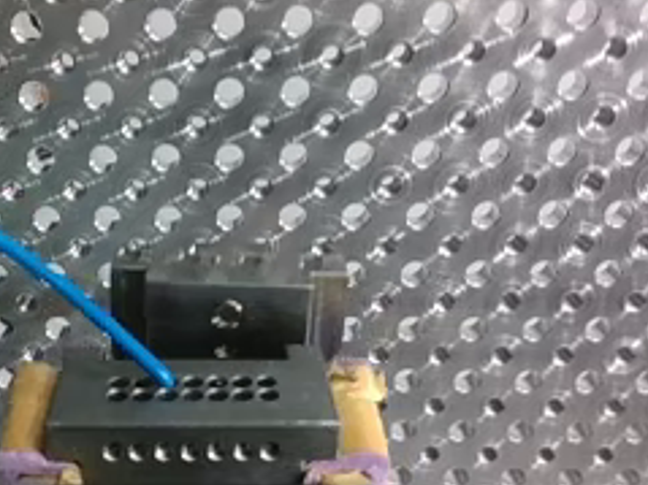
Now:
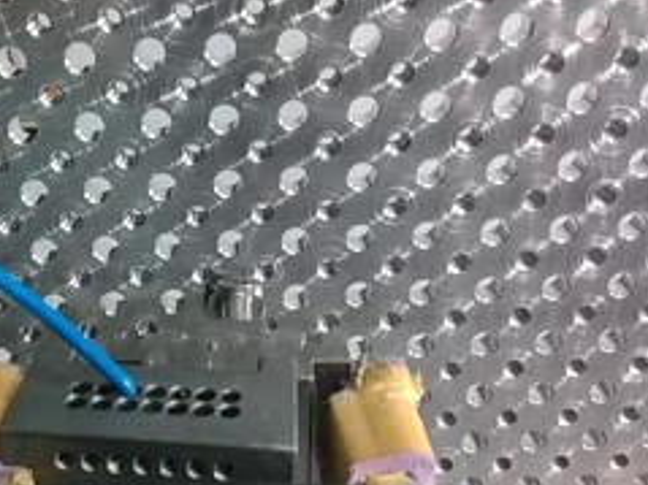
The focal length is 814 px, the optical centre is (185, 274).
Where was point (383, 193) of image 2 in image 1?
[380, 172]
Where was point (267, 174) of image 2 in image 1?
[268, 150]
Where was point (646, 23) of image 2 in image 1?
[634, 14]
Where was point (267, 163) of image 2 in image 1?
[268, 139]
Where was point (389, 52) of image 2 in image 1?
[389, 33]
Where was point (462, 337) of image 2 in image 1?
[452, 321]
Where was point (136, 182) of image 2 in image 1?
[141, 153]
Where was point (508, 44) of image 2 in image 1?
[503, 30]
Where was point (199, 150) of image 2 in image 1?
[204, 123]
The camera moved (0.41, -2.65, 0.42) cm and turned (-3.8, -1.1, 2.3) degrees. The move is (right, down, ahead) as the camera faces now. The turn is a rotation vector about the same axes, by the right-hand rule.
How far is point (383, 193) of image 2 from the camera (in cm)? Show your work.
Match in image 1: (380, 172)
Lens distortion: small
With the camera's turn undone = (380, 172) rotated by (3.8, 1.1, -2.3) degrees = (393, 108)
Shift in y = 108 − 193 = -85 px
Pixels from centre = 108 − 274 = -166 px
Depth = (focal length × move down − pixels from centre × move ahead) / shift = (814 × (-2.65) − (-166) × 0.42) / (-85) = (-2157.1 − (-69.72)) / (-85) = -2087.38 / (-85) = 24.6 cm
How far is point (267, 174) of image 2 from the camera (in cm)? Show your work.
Match in image 1: (268, 150)
Lens distortion: small
With the camera's turn undone = (268, 150) rotated by (3.8, 1.1, -2.3) degrees = (279, 90)
Shift in y = 90 − 174 = -84 px
Pixels from centre = 90 − 274 = -184 px
Depth = (focal length × move down − pixels from centre × move ahead) / shift = (814 × (-2.65) − (-184) × 0.42) / (-84) = (-2157.1 − (-77.28)) / (-84) = -2079.82 / (-84) = 24.8 cm
